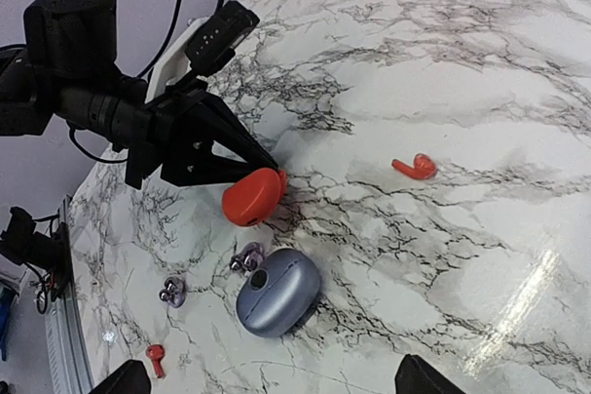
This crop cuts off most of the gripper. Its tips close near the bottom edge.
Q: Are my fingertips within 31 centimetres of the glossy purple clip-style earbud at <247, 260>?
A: yes
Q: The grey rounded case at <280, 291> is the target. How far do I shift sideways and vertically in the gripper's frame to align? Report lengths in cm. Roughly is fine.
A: 1 right, then 5 down
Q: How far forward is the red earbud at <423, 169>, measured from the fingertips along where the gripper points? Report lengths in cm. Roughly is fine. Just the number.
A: 13
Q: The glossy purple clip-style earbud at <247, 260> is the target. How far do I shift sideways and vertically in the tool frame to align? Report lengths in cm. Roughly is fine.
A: 2 left, then 6 down
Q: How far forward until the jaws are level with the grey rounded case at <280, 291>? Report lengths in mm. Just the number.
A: 100
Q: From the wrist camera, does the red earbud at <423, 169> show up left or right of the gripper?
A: right
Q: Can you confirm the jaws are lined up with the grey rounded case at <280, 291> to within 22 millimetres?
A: no
